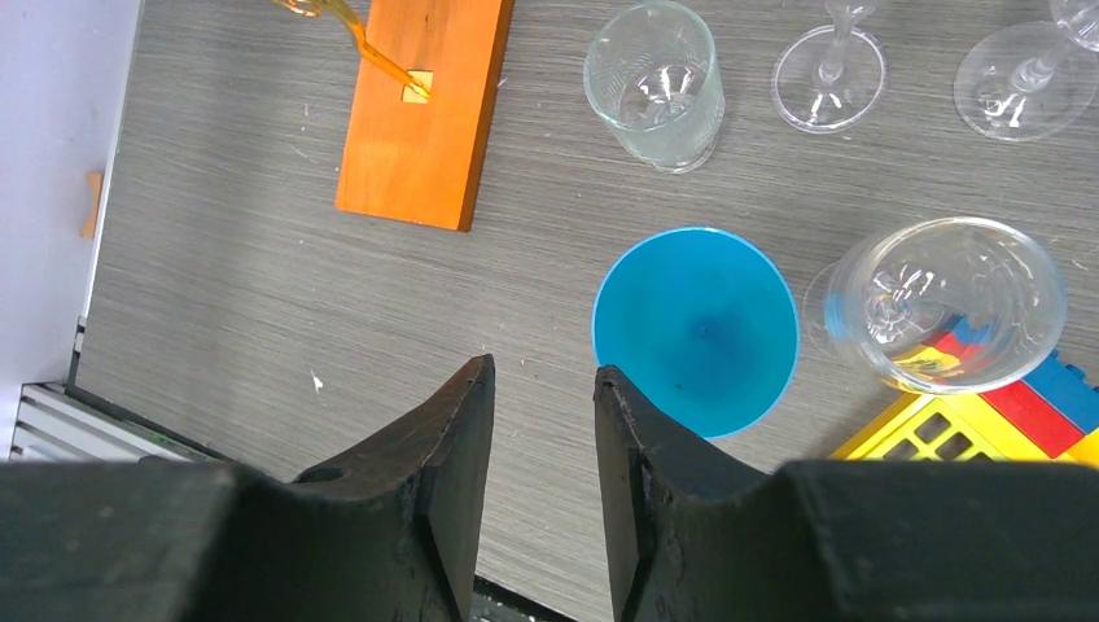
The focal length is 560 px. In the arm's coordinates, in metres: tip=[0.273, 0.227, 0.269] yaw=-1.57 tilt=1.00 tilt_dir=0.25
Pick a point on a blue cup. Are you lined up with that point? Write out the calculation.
Blue cup: pixel (692, 314)
Going straight down, the gripper lands at: (681, 360)
Gap right in the image: about 0.020 m
Gap up in the image: about 0.026 m
Image right, in the arm's axes = (cos(yaw), sin(yaw)) = (cos(-1.57), sin(-1.57)) = (0.001, -1.000)
Image up, in the arm's axes = (-sin(yaw), cos(yaw)) = (1.000, 0.001)
Move = gap right * image right + gap up * image up = 0.020 * (0.001, -1.000) + 0.026 * (1.000, 0.001) = (0.026, -0.020) m
Goal = tip + move = (0.273, 0.227) + (0.026, -0.020) = (0.299, 0.207) m
Length of the move = sqrt(0.026^2 + (-0.020)^2) = 0.033 m
Lined up (within 0.02 m)? 0.033 >= 0.02, so no
